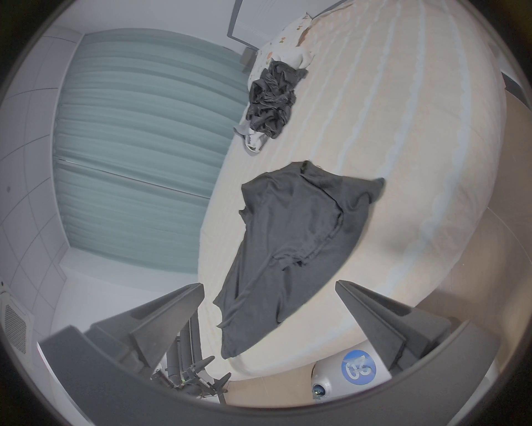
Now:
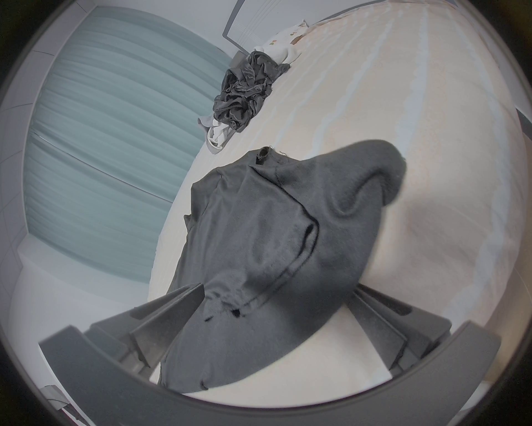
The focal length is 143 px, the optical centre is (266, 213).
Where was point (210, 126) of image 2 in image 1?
[247, 134]
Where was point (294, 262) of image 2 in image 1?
[332, 231]
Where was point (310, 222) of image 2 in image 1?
[339, 211]
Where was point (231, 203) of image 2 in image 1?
[285, 200]
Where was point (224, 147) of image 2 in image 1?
[261, 150]
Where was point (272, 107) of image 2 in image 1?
[301, 119]
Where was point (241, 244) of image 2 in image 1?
[300, 225]
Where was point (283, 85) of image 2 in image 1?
[306, 95]
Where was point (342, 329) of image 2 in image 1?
[357, 260]
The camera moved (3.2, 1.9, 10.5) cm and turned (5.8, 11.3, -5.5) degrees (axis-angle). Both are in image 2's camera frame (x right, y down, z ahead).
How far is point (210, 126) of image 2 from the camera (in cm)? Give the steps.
In image 1: (247, 134)
Lens distortion: too large to triangulate
Depth by eye ≈ 39.8 cm
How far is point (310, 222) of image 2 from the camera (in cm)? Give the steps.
In image 1: (339, 211)
Lens distortion: small
Corrected for the turn = (339, 211) rotated by (-5.8, -11.3, 5.5) degrees = (306, 230)
Disparity in y = 230 - 222 = 8 px, too small to triangulate
Depth by eye ≈ 9.3 cm
